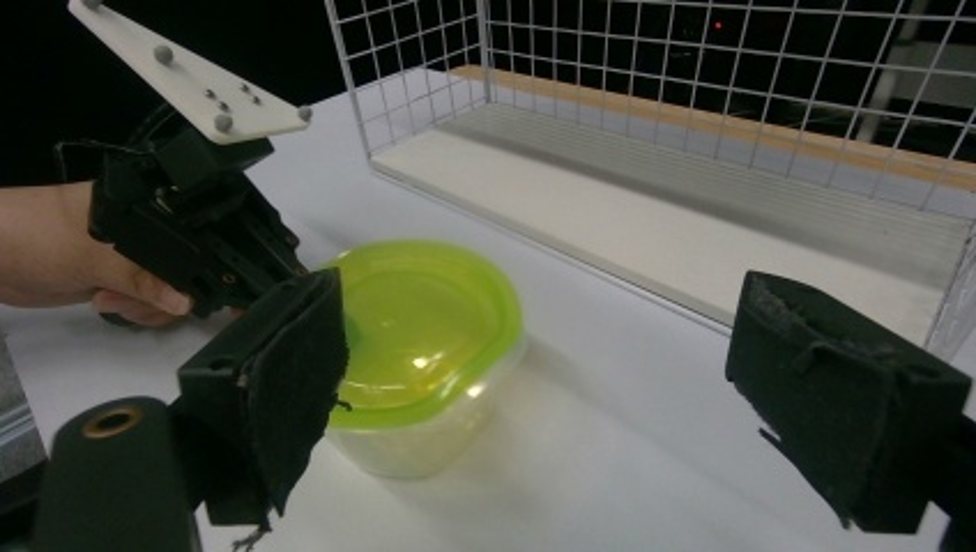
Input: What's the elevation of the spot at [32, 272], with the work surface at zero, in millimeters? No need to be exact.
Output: 59
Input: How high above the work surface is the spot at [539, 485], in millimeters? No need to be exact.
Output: 0
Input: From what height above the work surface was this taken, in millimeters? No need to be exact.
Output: 197
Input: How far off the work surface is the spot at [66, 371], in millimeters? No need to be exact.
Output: 0
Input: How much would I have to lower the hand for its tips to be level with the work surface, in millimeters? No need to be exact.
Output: 121
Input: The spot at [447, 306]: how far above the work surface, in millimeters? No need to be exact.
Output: 58
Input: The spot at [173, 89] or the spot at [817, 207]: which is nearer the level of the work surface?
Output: spot at [817, 207]
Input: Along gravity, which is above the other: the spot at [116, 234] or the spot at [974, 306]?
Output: spot at [116, 234]
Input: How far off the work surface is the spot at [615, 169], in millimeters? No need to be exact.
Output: 15
